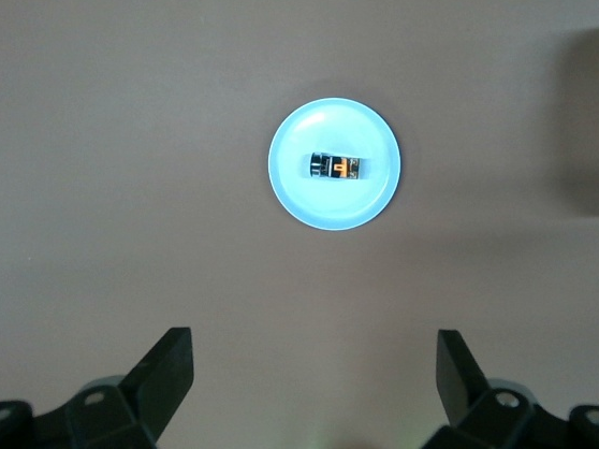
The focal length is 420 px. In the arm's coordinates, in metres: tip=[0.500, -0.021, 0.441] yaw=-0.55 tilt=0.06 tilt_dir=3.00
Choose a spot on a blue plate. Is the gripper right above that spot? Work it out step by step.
Blue plate: pixel (336, 207)
Spot straight below the gripper: (351, 203)
Error right in the image ≈ -0.022 m
Error up in the image ≈ -0.006 m
Image right, in the arm's axes = (cos(yaw), sin(yaw)) = (cos(-0.55), sin(-0.55)) = (0.853, -0.523)
Image up, in the arm's axes = (-sin(yaw), cos(yaw)) = (0.523, 0.853)
Move = error right × image right + error up × image up = -0.022 × (0.853, -0.523) + (-0.006) × (0.523, 0.853) = (-0.022, 0.006) m
Target = tip + move = (0.500, -0.021) + (-0.022, 0.006) = (0.478, -0.015) m
Distance to move = √((-0.022)² + 0.006²) = 0.023 m
Lined up (within 0.02 m)? 0.023 ≥ 0.02, so no
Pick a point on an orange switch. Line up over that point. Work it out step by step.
Orange switch: pixel (337, 167)
Spot straight below the gripper: (351, 203)
Error right in the image ≈ -0.017 m
Error up in the image ≈ 0.055 m
Image right, in the arm's axes = (cos(yaw), sin(yaw)) = (cos(-0.55), sin(-0.55)) = (0.853, -0.523)
Image up, in the arm's axes = (-sin(yaw), cos(yaw)) = (0.523, 0.853)
Move = error right × image right + error up × image up = -0.017 × (0.853, -0.523) + 0.055 × (0.523, 0.853) = (0.014, 0.056) m
Target = tip + move = (0.500, -0.021) + (0.014, 0.056) = (0.514, 0.035) m
Distance to move = √(0.014² + 0.056²) = 0.058 m
Lined up before moving (within 0.02 m)? 0.058 ≥ 0.02, so no
